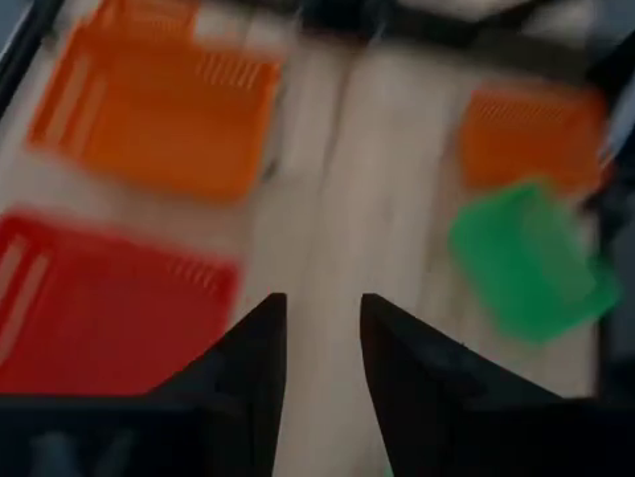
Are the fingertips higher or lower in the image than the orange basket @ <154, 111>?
In the image, the fingertips appear lower than the orange basket @ <154, 111>.
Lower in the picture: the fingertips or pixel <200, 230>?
In the picture, the fingertips appear lower than pixel <200, 230>.
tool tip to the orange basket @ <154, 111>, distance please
The Euclidean distance from the gripper fingertips to the orange basket @ <154, 111> is 28.9cm.
